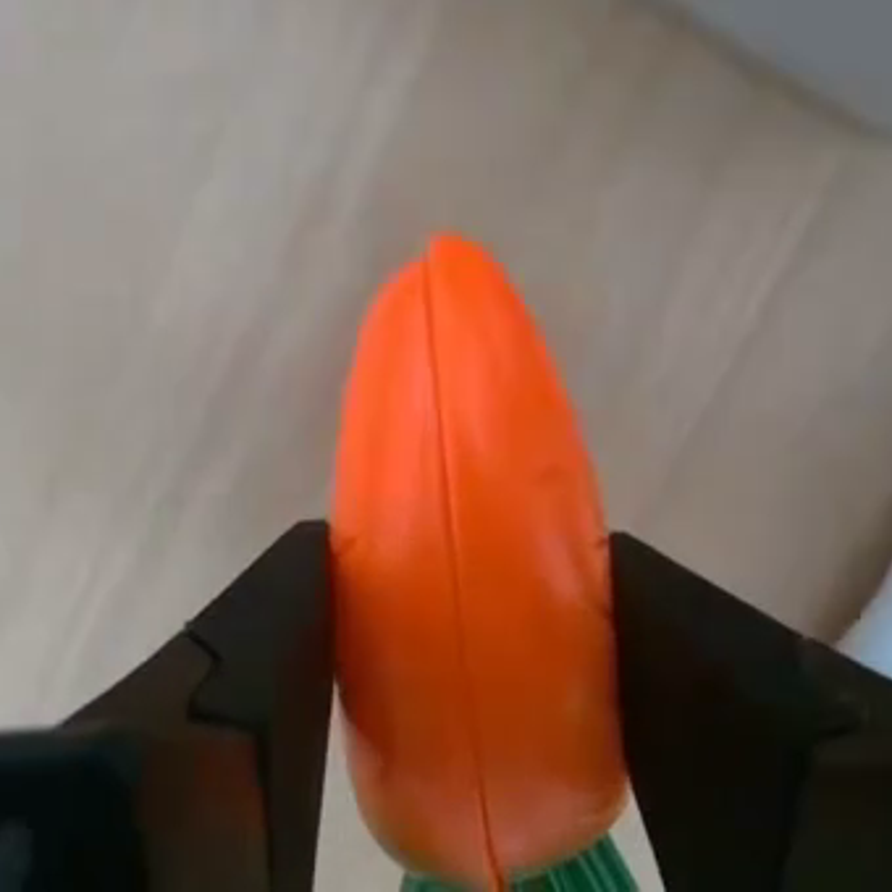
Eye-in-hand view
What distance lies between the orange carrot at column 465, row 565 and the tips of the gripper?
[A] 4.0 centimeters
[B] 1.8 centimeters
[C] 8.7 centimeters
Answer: [B]
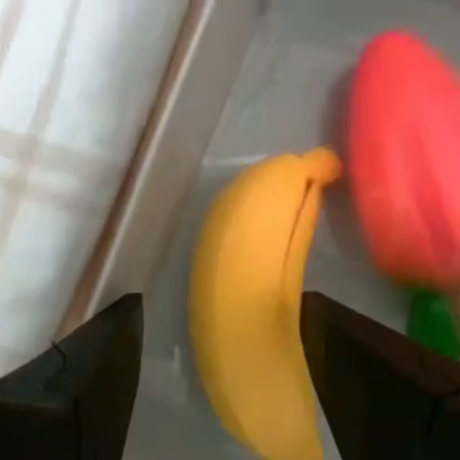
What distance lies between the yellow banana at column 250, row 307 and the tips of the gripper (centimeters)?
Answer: 0.9 centimeters
